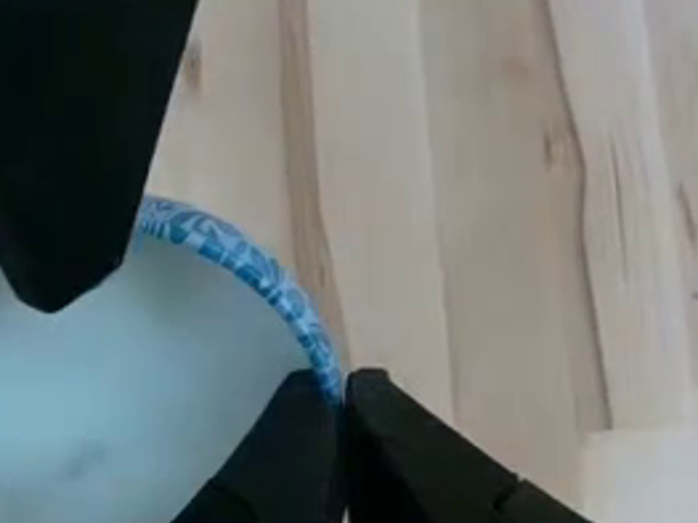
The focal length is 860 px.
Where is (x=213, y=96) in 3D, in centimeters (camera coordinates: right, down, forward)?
(-5.5, -6.6, 34.5)

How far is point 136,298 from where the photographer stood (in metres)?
0.104

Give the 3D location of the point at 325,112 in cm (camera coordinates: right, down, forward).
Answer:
(-1.0, -5.9, 34.4)

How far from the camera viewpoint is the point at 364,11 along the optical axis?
0.352 metres

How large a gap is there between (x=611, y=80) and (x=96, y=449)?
0.293 metres

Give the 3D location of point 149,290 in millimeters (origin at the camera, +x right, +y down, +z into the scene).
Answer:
(-24, 4, 104)

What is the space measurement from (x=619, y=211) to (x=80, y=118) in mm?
296

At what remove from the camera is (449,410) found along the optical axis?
1.064 feet

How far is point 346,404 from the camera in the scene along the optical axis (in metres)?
0.096

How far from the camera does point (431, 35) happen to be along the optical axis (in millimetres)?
351

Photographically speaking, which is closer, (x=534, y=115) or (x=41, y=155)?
(x=41, y=155)

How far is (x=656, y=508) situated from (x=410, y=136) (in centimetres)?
16.4

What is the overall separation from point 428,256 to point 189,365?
0.767ft

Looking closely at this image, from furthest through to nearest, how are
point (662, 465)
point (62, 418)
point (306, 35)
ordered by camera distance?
1. point (306, 35)
2. point (662, 465)
3. point (62, 418)

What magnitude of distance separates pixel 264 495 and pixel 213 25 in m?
0.306

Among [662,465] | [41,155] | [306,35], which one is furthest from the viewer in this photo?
[306,35]

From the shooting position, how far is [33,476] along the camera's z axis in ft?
0.334

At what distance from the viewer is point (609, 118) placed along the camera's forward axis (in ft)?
1.132

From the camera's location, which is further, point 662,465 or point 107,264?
point 662,465

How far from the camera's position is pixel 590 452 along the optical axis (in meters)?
0.322

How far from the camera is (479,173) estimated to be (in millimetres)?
341

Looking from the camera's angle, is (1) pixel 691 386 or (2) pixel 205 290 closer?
(2) pixel 205 290

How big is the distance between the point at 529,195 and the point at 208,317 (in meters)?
0.251
